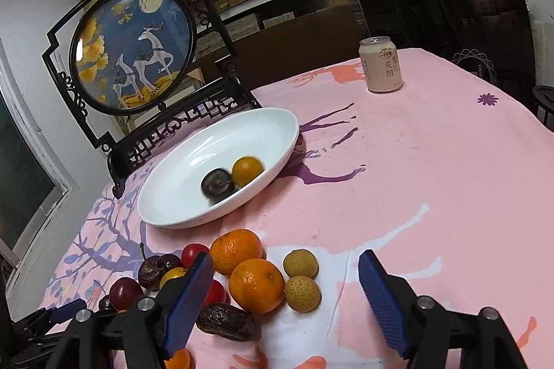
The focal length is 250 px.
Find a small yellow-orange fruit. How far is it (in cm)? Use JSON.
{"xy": [247, 170], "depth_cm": 26.9}
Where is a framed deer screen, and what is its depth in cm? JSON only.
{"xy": [132, 47], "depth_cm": 37.5}
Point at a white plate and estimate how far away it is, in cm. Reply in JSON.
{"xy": [195, 154], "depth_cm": 40.9}
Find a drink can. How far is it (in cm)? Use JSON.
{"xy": [381, 65], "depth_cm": 33.0}
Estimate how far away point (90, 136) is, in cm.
43.1
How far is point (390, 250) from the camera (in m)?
0.168
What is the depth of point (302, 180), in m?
0.269
